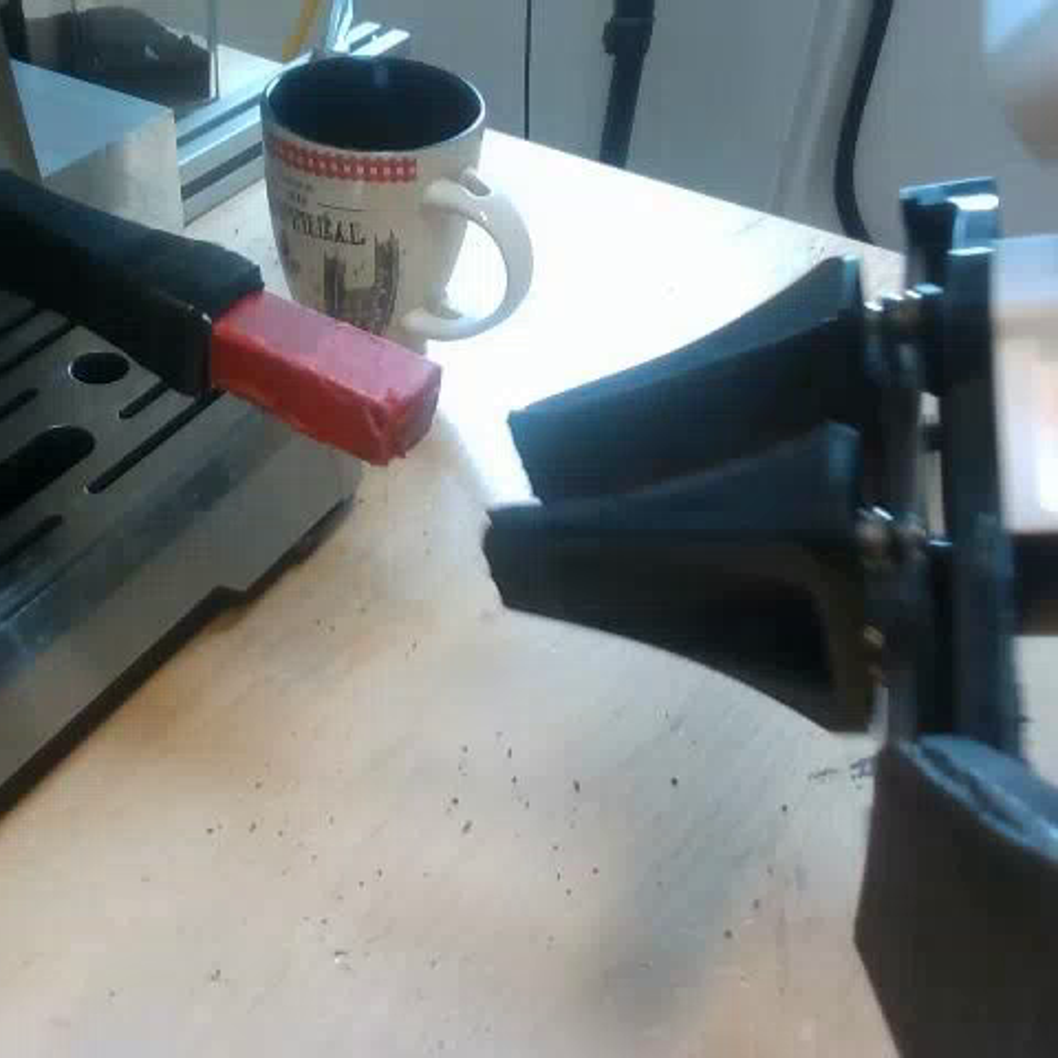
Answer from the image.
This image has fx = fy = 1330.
Measure the width of the mug at (375,186) from the image. Report lengths in centimetres.

7.8 cm

